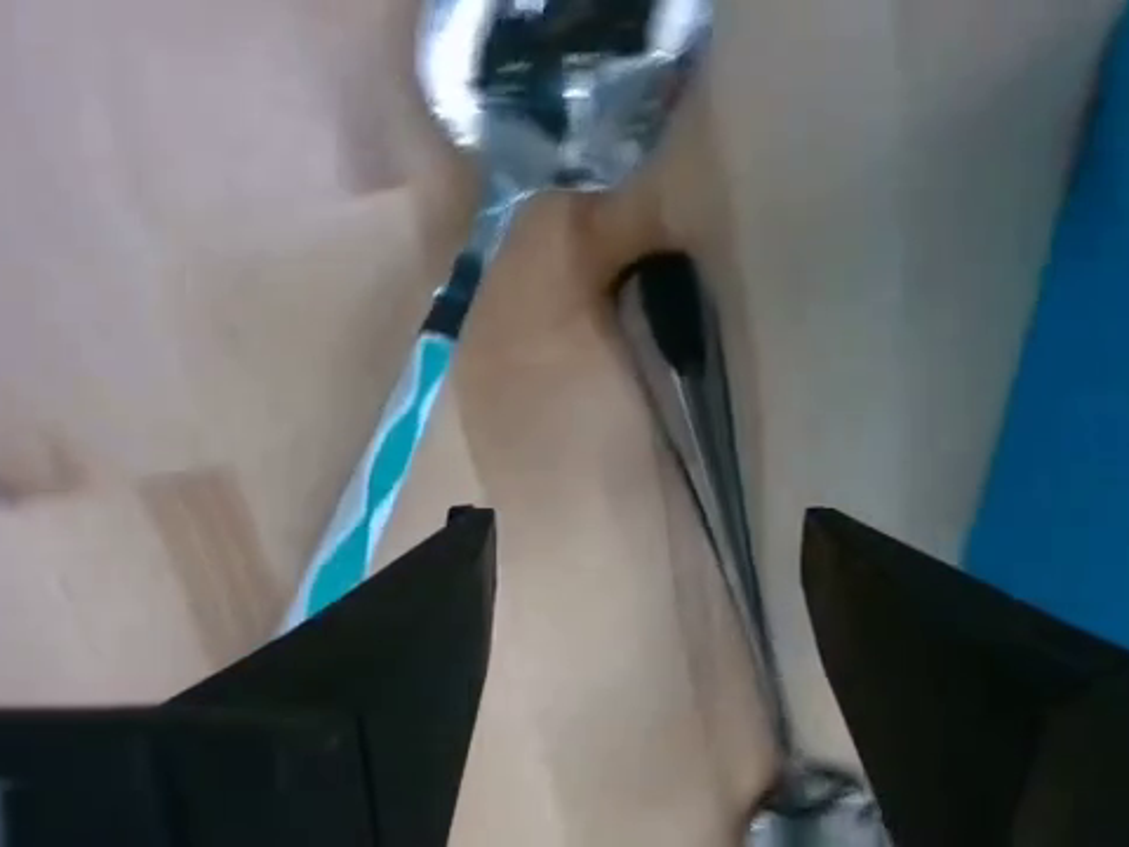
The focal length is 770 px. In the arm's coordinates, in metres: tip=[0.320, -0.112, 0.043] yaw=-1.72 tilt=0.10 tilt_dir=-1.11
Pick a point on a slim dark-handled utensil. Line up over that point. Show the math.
Slim dark-handled utensil: pixel (706, 507)
Spot straight below the gripper: (629, 440)
Gap right in the image ≈ 0.018 m
Gap up in the image ≈ -0.016 m
Image right, in the arm's axes = (cos(yaw), sin(yaw)) = (cos(-1.72), sin(-1.72)) = (-0.149, -0.989)
Image up, in the arm's axes = (-sin(yaw), cos(yaw)) = (0.989, -0.149)
Move = gap right · image right + gap up · image up = 0.018 · (-0.149, -0.989) + (-0.016) · (0.989, -0.149) = (-0.019, -0.015) m
Goal = tip + move = (0.320, -0.112) + (-0.019, -0.015) = (0.301, -0.127) m
Distance to move = √((-0.019)² + (-0.015)²) = 0.024 m
Lined up to begin with (within 0.02 m)? 0.024 ≥ 0.02, so no
